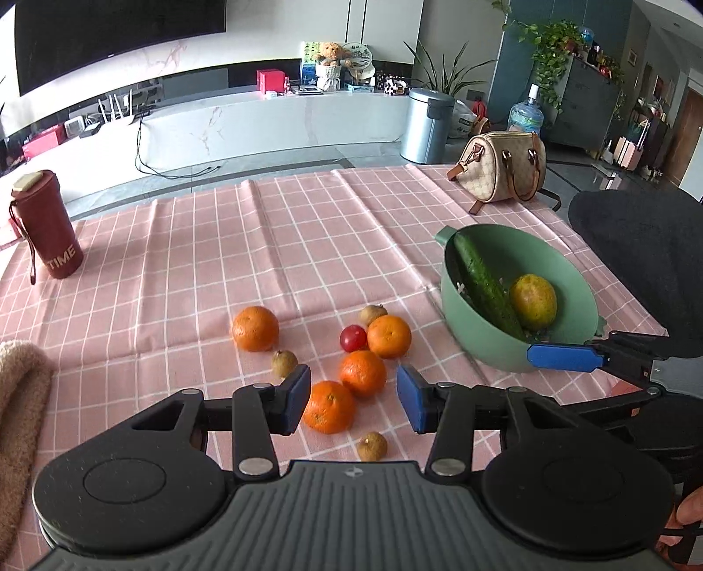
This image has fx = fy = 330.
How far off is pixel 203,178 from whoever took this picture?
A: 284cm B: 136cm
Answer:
B
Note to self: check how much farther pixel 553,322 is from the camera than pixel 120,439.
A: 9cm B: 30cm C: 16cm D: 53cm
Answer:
B
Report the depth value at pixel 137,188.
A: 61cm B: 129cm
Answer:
B
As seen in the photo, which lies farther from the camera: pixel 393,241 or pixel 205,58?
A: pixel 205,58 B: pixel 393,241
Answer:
A
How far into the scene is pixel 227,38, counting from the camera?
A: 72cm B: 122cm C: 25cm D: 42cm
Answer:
B
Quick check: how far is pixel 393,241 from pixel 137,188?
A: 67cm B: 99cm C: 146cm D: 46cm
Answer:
C
